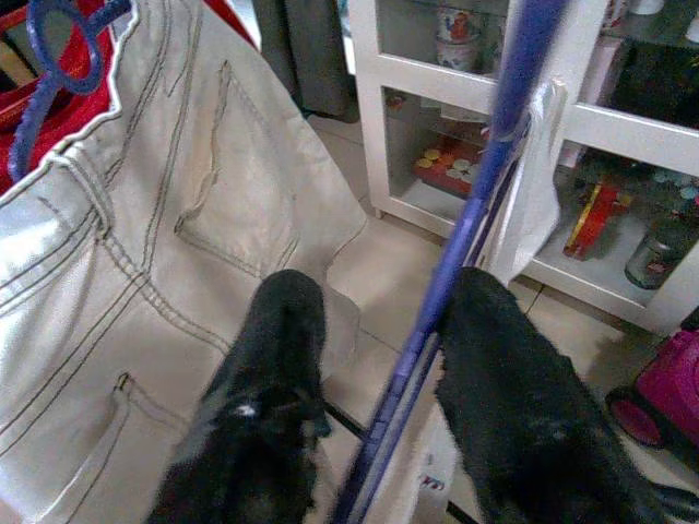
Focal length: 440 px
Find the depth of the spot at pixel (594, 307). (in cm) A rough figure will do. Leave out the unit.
94
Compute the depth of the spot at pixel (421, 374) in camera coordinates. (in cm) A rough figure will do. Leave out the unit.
10
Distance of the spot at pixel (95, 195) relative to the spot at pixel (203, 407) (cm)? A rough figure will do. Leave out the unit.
17
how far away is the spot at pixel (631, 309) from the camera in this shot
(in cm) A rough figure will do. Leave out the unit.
85
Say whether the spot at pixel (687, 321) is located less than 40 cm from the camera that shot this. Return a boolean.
False
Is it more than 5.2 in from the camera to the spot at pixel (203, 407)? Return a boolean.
False
